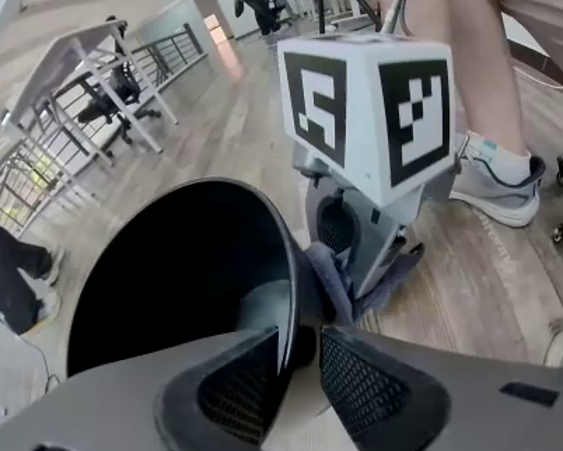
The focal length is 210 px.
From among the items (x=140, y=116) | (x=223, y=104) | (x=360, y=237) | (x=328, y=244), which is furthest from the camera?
(x=140, y=116)

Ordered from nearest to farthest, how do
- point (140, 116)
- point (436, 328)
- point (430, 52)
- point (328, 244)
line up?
point (430, 52)
point (328, 244)
point (436, 328)
point (140, 116)

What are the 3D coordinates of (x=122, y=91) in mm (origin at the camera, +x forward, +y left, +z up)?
(1420, 1384, 1139)

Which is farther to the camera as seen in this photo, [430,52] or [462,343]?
[462,343]

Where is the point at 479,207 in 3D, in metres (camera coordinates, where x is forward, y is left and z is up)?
(0.286, -0.351, 0.032)

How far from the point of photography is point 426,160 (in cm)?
8.8

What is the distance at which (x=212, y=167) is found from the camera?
71.6cm

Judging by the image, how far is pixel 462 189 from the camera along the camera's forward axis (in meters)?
0.294

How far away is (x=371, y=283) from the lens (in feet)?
0.539

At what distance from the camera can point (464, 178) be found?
277mm

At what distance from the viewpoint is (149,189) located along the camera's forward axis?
0.841 metres

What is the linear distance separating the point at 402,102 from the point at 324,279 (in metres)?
0.141

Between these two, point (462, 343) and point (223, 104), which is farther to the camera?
point (223, 104)

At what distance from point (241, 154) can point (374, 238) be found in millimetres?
634

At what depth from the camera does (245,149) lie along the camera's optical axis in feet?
2.300

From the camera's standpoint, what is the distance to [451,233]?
0.297 m

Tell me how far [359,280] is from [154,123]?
2041 mm

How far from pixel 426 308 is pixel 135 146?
1935 millimetres

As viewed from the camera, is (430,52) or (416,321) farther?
(416,321)

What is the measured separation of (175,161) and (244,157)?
0.422 meters

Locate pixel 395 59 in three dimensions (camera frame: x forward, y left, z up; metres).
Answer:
(0.060, -0.041, 0.063)

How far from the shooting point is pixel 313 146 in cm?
11.7

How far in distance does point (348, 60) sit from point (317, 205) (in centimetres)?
13.4
